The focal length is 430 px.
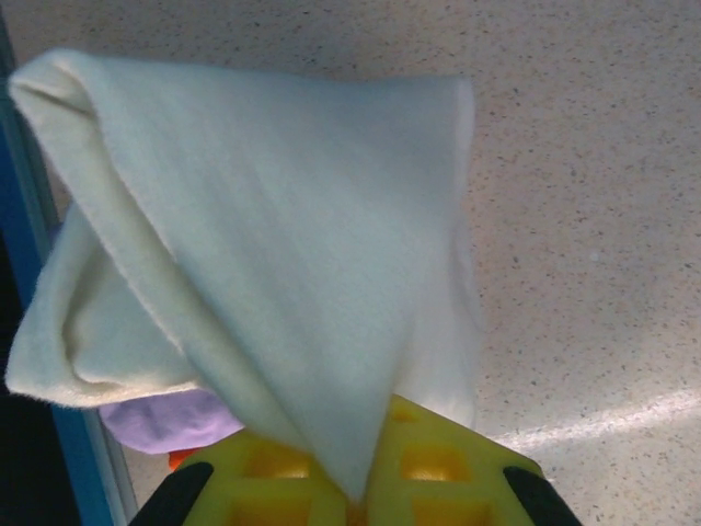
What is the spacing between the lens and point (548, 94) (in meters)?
0.351

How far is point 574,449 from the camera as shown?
1.163 feet

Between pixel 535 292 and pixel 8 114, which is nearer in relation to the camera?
pixel 535 292

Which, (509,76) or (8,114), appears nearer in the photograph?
(509,76)

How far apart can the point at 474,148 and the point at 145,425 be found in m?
0.332

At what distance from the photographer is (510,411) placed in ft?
1.180

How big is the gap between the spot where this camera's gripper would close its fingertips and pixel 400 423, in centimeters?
1.9

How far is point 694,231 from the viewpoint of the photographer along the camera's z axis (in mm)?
341

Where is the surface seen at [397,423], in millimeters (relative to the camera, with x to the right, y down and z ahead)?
(8, 29, 76)

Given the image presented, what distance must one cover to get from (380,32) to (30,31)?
332 mm

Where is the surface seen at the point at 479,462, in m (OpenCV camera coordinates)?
(0.019, 0.030, 0.063)

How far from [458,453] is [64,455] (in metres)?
0.471

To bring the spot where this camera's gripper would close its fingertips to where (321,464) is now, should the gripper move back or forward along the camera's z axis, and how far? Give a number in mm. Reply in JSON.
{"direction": "back", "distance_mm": 28}

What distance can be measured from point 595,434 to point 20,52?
623 mm

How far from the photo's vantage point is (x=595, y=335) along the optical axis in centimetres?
35.1

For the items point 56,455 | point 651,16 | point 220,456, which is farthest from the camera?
point 56,455

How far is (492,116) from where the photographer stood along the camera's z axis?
356 mm

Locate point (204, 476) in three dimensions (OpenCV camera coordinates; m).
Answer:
(-0.021, 0.030, 0.060)

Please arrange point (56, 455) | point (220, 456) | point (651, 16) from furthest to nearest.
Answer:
point (56, 455)
point (651, 16)
point (220, 456)

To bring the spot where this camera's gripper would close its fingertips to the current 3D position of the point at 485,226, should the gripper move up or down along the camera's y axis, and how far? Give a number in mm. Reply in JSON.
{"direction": "up", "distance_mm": 65}

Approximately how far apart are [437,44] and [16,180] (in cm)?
41.4

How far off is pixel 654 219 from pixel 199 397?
37.9cm

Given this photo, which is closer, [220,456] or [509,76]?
[220,456]

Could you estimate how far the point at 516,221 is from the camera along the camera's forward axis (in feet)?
1.169

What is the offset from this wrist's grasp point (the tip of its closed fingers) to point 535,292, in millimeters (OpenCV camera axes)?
(153, -9, 263)

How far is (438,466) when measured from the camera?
71 millimetres

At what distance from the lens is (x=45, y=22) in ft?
1.306
